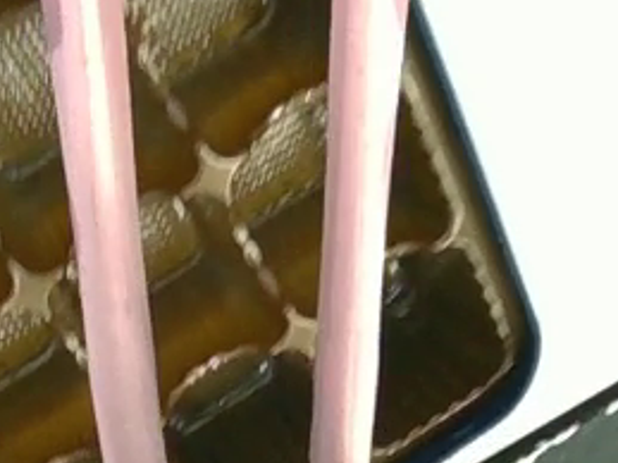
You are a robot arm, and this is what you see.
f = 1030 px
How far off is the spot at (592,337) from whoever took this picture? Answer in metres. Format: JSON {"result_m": 0.330}
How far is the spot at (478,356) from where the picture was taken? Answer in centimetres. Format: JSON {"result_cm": 25.3}
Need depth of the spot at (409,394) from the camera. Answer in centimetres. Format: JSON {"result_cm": 25.3}
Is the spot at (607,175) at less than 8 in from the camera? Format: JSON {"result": false}
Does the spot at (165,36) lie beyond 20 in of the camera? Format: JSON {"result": false}
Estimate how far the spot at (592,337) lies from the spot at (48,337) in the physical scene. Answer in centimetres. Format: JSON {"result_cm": 17.4}
